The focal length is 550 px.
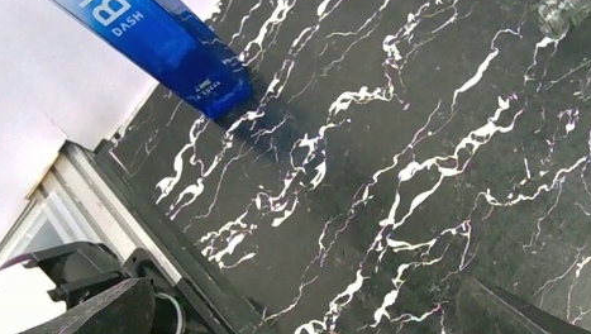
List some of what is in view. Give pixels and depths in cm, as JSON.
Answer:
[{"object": "blue square bottle", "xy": [155, 24], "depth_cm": 50.2}]

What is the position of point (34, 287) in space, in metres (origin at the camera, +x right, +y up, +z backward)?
(-0.195, -0.091, -0.408)

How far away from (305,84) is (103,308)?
1.557ft

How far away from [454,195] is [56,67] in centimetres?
50.2

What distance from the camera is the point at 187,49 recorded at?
0.536m

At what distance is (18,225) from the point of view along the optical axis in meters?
0.740

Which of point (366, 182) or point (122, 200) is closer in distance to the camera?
point (366, 182)

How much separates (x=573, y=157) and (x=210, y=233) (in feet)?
1.125

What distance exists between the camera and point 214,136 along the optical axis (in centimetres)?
61.3

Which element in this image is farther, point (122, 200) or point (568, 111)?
point (122, 200)

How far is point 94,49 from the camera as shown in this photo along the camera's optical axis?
0.702m

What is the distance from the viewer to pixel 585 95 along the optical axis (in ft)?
1.396

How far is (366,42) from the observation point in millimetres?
555

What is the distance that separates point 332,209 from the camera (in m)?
0.502

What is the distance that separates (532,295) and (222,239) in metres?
0.297

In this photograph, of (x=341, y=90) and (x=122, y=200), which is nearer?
(x=341, y=90)

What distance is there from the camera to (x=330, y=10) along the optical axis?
23.40 inches

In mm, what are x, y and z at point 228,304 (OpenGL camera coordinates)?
(-65, -133, -522)
